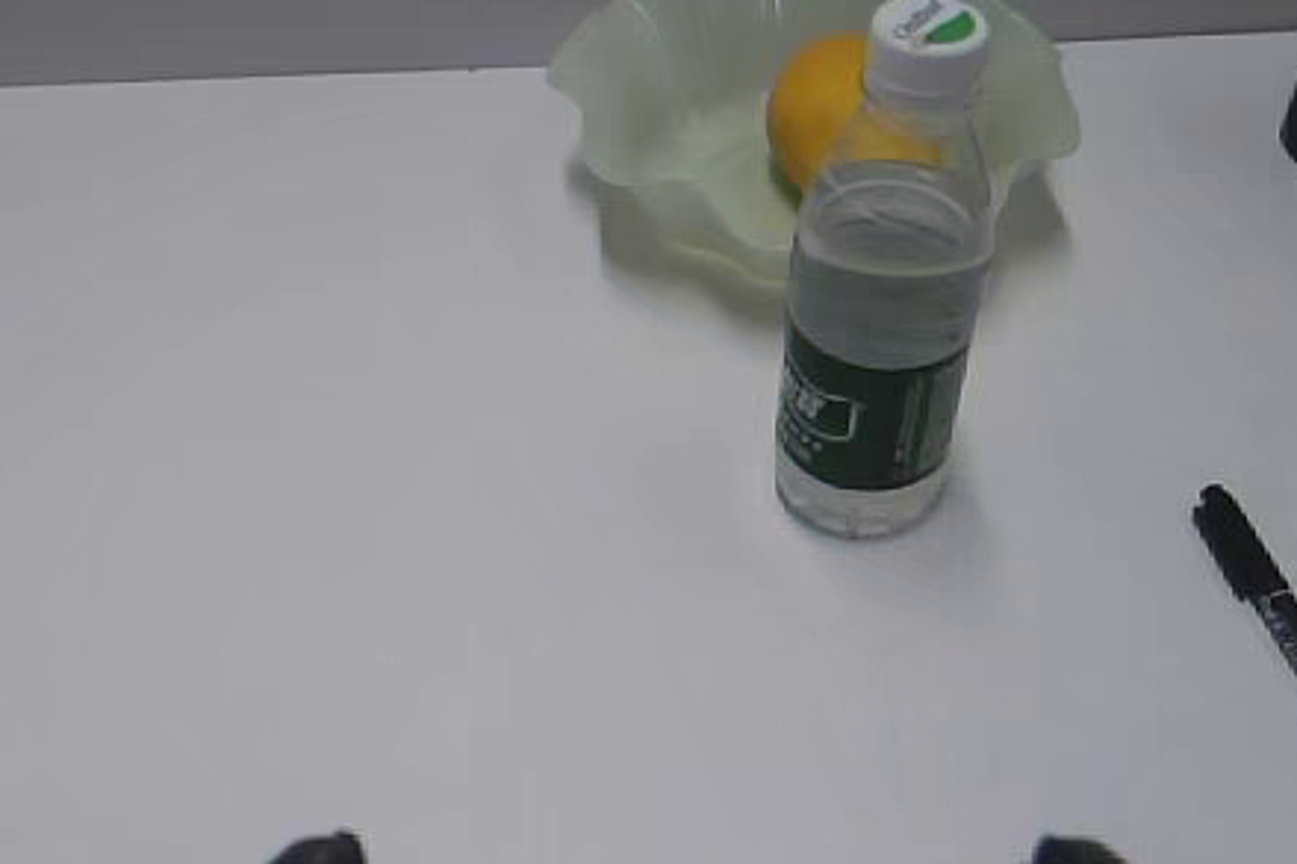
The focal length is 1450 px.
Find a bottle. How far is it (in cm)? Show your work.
Pixel: (888, 255)
Edge pixels: (793, 245), (984, 284)
Size in the image = sqrt((984 - 793)^2 + (284 - 245)^2) = 195 px
Actual size ≈ 5.4 cm
Depth = focal length * actual size / size in the image = 1450 * 5.4 / 195 = 40.2 cm
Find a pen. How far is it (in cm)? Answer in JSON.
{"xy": [1257, 579], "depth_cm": 46.4}
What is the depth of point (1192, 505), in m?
0.494
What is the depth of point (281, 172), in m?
0.637
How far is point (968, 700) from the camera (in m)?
0.436
